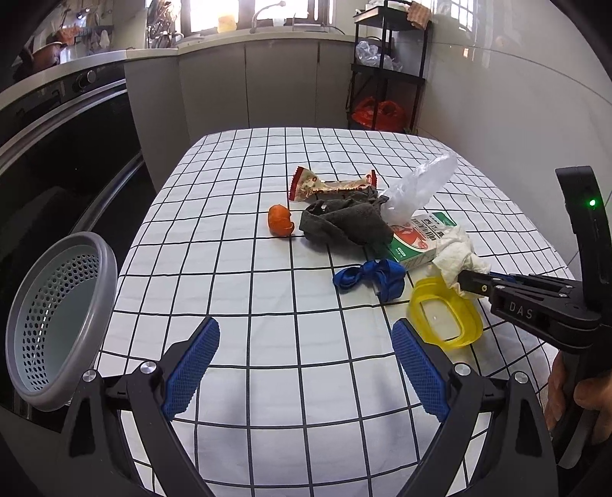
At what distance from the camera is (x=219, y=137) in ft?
1.567

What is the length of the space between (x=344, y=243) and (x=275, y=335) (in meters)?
0.107

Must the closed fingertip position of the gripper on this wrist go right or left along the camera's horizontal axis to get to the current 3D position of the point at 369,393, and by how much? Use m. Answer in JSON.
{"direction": "right", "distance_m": 0.046}

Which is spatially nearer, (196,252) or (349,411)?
(349,411)

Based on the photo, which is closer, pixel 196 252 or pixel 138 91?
pixel 196 252

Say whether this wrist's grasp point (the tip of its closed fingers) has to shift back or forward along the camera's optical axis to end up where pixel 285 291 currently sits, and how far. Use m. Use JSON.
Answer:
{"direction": "forward", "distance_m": 0.079}

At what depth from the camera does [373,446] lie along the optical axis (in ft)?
0.386

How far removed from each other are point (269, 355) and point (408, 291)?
0.459 feet

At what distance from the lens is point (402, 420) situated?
12.9 centimetres

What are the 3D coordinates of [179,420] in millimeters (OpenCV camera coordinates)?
(-94, 121, 123)

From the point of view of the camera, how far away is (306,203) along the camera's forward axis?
30.0 centimetres

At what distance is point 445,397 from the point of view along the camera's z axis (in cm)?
5.8

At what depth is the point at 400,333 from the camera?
0.336 feet

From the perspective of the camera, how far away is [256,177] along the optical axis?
1.146 ft

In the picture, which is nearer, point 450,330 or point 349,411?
point 349,411

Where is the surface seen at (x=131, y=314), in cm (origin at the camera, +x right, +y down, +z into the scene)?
(-17.5, 5.8, 18.1)

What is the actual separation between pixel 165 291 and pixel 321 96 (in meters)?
1.182

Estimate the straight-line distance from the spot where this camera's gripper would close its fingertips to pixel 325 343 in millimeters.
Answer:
59

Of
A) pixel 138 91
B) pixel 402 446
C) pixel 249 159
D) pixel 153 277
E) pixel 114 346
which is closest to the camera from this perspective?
pixel 402 446

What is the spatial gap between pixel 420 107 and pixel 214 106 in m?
0.987

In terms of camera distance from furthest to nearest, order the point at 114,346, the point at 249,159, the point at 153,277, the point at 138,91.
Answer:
the point at 138,91 > the point at 249,159 > the point at 153,277 > the point at 114,346

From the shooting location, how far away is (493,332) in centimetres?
17.3

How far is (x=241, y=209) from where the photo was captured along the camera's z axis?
0.290 meters

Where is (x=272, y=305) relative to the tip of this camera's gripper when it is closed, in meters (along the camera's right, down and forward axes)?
(-0.030, 0.008, 0.068)

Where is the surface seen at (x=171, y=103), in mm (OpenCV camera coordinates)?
(-633, -714, 787)

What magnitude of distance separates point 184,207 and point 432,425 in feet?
1.233

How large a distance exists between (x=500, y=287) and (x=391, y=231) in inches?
4.28
